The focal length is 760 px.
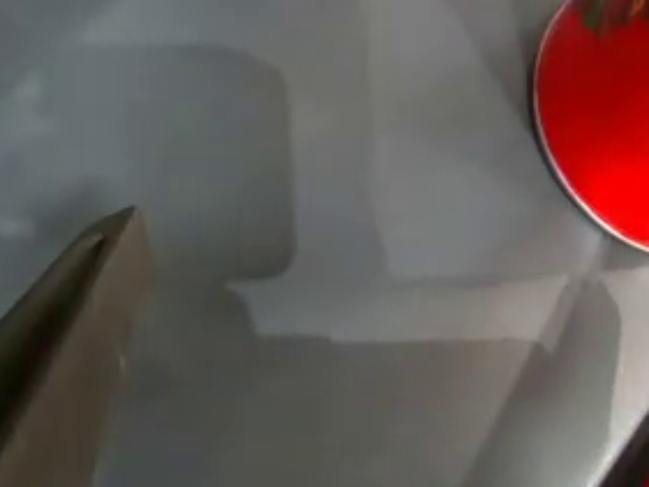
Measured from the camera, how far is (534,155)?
155mm

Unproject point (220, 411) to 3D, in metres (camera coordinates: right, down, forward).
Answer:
(-0.019, 0.031, 0.142)

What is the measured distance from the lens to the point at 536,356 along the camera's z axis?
145mm

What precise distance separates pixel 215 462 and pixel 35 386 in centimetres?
5.5

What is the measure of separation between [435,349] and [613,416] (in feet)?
0.122

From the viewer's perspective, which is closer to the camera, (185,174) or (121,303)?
(121,303)

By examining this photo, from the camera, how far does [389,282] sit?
0.148 metres

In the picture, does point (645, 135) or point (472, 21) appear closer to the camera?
point (645, 135)

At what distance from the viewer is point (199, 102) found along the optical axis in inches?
6.16

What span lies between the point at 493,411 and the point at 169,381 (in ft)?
0.201

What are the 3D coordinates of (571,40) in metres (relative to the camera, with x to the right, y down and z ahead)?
(0.046, -0.038, 0.138)

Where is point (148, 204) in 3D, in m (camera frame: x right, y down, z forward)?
(-0.034, -0.007, 0.151)

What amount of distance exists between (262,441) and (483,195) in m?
0.065

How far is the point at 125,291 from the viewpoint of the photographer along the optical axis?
0.122m

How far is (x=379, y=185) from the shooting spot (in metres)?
0.153

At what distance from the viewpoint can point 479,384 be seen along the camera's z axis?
143mm

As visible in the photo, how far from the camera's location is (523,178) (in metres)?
0.154

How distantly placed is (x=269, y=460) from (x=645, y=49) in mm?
96

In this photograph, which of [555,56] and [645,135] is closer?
[645,135]

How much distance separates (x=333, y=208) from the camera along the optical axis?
152 mm

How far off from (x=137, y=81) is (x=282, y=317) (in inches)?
2.22
